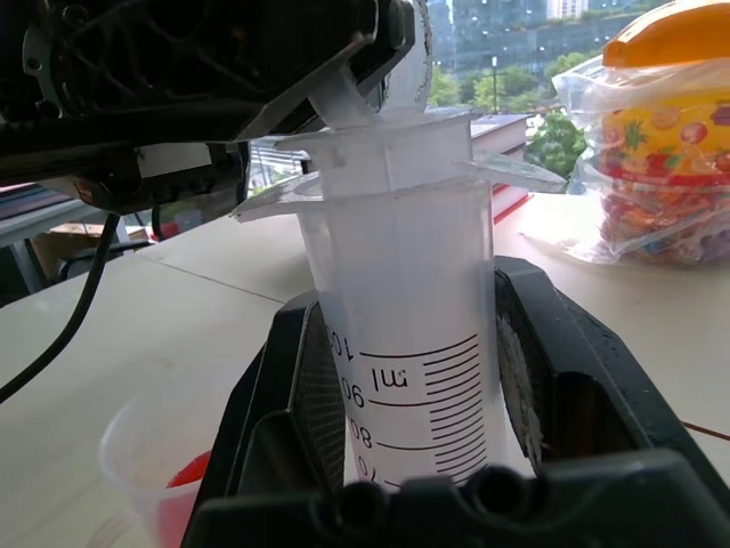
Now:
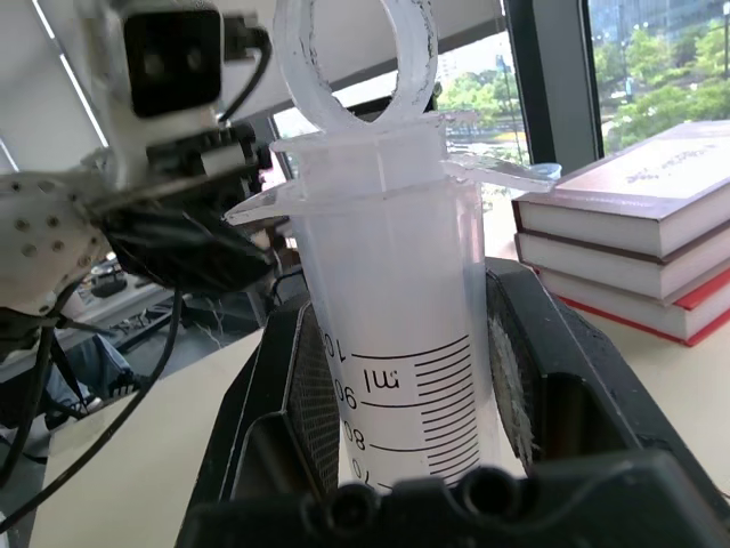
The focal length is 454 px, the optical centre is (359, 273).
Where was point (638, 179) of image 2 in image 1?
hidden
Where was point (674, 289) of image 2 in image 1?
hidden
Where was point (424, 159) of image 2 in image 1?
moved
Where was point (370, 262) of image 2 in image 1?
moved
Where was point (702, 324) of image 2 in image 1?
hidden
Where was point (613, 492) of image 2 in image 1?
on the gripper
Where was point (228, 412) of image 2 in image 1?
on the gripper
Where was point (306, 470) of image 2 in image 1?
on the gripper
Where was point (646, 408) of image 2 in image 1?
on the gripper
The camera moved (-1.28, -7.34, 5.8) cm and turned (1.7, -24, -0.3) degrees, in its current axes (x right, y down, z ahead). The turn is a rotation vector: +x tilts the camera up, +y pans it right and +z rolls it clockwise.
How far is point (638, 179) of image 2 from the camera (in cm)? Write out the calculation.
Same point in image 1: hidden, so can't triangulate
Depth by eye ≈ 40.3 cm
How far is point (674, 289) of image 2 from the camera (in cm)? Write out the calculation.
Same point in image 1: hidden, so can't triangulate
Depth by eye ≈ 35.6 cm
